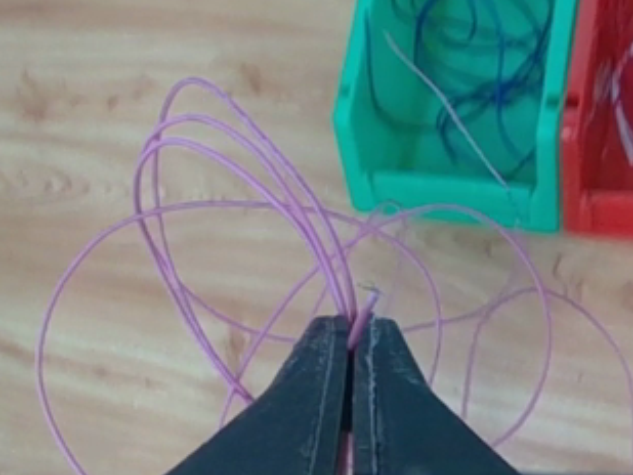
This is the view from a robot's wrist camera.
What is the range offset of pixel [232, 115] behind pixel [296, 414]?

50 centimeters.

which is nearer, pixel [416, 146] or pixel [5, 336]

Pixel [416, 146].

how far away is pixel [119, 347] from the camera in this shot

60 centimeters.

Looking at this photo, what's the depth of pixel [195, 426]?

57 centimeters.

